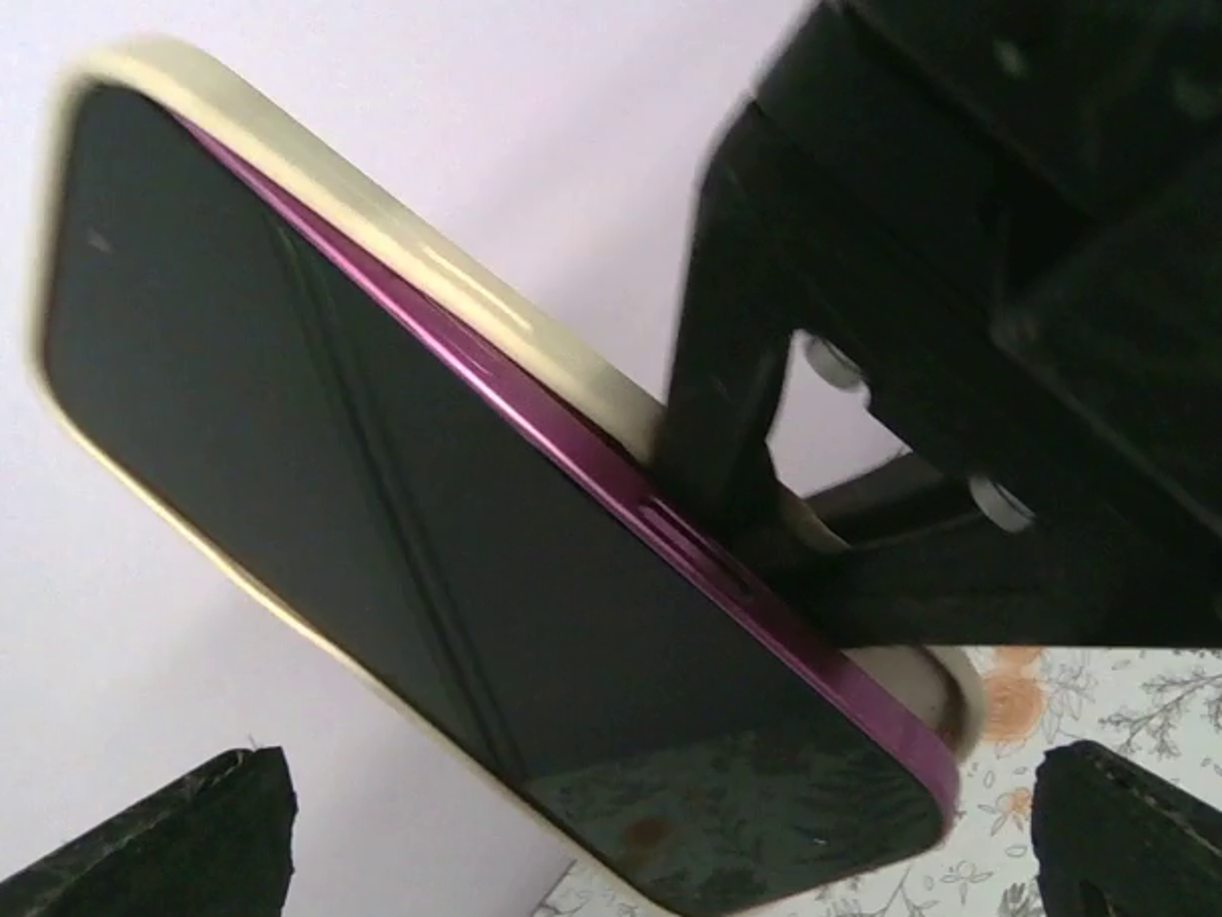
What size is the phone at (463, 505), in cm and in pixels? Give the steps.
True size ~ 14.6 cm
Opposite edges: (54, 180), (906, 856)
Size in the image = sqrt((906 - 54)**2 + (856 - 180)**2) = 1088 px
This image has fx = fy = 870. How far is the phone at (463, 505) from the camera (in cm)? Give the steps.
Distance = focal length * true size / size in the image = 870 * 14.6 / 1088 = 11.7 cm
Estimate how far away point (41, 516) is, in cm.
32.3
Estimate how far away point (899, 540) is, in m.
0.11
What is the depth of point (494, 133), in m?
0.39
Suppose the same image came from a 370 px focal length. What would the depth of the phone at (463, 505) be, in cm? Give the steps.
Distance = focal length * true size / size in the image = 370 * 14.6 / 1088 = 5.0 cm
